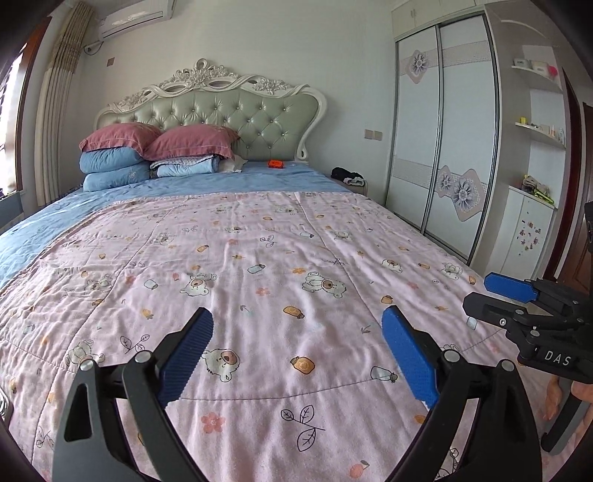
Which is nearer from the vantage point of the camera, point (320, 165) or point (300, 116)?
point (300, 116)

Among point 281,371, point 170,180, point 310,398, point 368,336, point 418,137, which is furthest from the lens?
point 418,137

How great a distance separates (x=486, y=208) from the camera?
1.07 metres

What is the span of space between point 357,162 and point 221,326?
213.2cm

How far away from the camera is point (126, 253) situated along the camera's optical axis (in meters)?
0.34

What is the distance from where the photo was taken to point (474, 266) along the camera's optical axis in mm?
1208

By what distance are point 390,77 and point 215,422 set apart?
259.7 cm

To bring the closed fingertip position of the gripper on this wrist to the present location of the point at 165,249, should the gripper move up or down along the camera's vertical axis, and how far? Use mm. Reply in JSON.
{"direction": "up", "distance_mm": 32}

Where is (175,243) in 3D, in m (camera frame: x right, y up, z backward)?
(-0.234, 0.009, -0.393)

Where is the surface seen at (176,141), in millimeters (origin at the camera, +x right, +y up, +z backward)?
(-778, 685, -1195)

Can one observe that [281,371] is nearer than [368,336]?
Yes

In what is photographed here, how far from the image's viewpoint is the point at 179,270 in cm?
30.9

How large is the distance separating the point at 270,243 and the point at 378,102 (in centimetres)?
213.3

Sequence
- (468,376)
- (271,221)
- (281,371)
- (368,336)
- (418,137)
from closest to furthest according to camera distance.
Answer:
(468,376) < (281,371) < (368,336) < (271,221) < (418,137)

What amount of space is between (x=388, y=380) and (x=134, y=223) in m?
0.61

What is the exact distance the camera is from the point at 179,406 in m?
0.13

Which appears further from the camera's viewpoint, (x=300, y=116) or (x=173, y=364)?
(x=300, y=116)

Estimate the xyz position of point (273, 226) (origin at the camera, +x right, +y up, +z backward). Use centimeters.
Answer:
(-5.2, 4.5, -48.4)

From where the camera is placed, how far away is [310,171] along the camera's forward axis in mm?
1378

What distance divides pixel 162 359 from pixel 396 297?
280mm

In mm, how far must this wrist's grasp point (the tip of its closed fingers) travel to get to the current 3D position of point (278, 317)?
114

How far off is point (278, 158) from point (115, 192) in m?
1.26

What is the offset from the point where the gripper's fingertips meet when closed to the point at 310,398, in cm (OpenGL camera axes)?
(1.0, -8.3, -2.0)

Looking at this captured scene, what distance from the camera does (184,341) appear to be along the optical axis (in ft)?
0.25

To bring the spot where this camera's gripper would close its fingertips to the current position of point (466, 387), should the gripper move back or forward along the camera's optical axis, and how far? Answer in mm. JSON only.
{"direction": "back", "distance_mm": 82}

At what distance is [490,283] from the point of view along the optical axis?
0.16 meters

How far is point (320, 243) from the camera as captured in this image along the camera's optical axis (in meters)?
0.42
